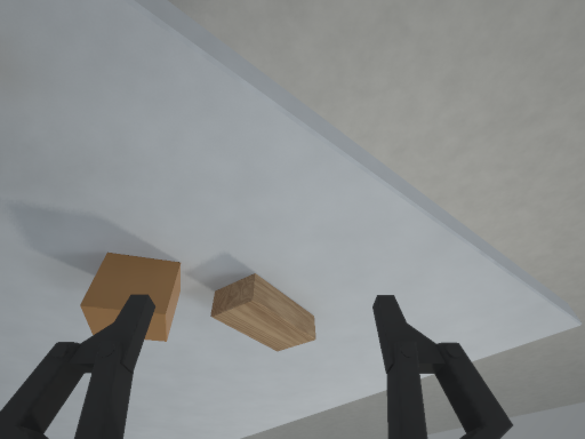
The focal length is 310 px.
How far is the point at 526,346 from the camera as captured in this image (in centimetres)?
208.3

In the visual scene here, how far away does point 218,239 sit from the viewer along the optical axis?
9.12 inches

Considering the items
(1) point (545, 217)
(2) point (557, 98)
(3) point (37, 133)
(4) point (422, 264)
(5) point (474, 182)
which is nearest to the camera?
(3) point (37, 133)

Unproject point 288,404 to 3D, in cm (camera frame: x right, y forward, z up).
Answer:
(-0.7, 55.4, -33.5)

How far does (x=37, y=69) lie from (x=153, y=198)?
86mm

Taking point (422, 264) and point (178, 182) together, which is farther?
point (422, 264)

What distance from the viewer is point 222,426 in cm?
67.2

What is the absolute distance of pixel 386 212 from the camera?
0.704ft

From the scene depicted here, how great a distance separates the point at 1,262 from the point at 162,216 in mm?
152

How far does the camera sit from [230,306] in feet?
0.837

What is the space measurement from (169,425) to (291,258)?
632 millimetres

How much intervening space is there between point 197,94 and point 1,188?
0.484ft

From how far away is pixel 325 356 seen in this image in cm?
39.8

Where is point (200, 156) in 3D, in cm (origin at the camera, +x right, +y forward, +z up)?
(-5.4, 17.9, 3.7)

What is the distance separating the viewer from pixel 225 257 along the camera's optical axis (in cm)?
24.8

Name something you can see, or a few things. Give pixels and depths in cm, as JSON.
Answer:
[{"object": "block", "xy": [128, 280], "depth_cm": 22.8}]

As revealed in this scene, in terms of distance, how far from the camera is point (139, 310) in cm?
11.1

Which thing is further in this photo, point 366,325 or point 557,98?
point 557,98
